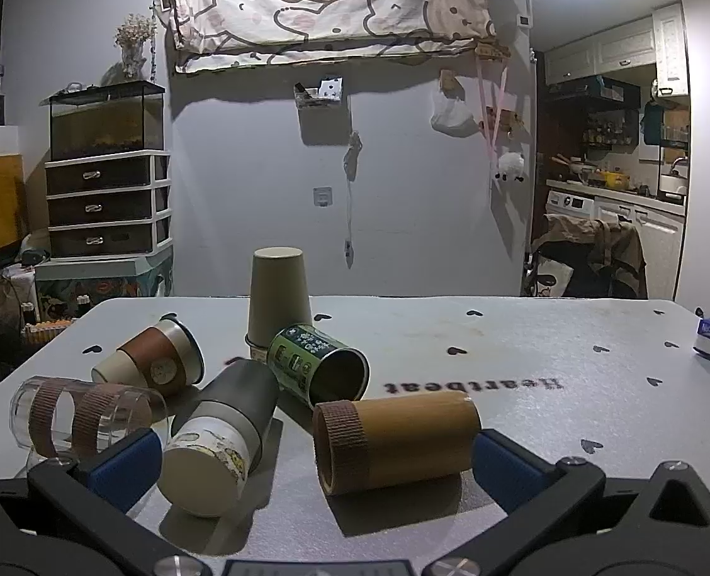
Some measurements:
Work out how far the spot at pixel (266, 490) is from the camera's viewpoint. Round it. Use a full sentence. As far as I can tell, the spot at pixel (266, 490) is 1 foot from the camera.
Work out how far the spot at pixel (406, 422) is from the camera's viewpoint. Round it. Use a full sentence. As far as I can tell, the spot at pixel (406, 422) is 1 foot from the camera.
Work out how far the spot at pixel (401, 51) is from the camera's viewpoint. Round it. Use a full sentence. As far as I can tell, the spot at pixel (401, 51) is 4 feet from the camera.
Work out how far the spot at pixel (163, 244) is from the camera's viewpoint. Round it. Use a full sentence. As far as I can tell, the spot at pixel (163, 244) is 4 feet from the camera.
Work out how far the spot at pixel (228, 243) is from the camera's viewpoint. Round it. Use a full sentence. As far as I can tell, the spot at pixel (228, 243) is 5 feet from the camera.
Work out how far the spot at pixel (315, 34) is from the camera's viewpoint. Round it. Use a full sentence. As far as I can tell, the spot at pixel (315, 34) is 4 feet from the camera.
